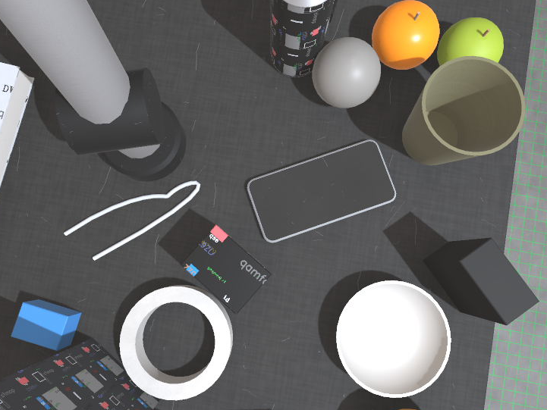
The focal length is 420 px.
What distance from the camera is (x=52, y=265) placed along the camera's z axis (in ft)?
1.408

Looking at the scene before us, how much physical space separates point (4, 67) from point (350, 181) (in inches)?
14.55

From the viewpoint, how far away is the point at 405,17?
402 mm

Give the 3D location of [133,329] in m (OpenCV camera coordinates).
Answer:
(-0.134, 0.119, 0.398)

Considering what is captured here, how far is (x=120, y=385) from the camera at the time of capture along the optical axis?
14.98 inches

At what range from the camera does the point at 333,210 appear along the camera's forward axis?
1.411 feet

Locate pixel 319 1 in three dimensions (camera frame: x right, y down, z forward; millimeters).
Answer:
(35, -155, 326)

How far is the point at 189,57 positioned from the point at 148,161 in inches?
5.15

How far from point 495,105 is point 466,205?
0.105m

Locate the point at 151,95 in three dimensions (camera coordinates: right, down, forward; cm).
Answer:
(-9.9, -8.8, 34.2)

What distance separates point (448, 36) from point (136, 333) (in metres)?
0.417

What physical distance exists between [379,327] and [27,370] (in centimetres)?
30.8

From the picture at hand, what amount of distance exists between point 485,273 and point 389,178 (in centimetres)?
13.3

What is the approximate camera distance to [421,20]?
0.402m

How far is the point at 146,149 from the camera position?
39.0cm

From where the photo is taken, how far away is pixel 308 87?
0.455 meters

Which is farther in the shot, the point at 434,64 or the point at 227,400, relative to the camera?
the point at 434,64

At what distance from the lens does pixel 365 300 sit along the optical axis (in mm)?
416

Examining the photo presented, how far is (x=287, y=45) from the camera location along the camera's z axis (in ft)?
1.280
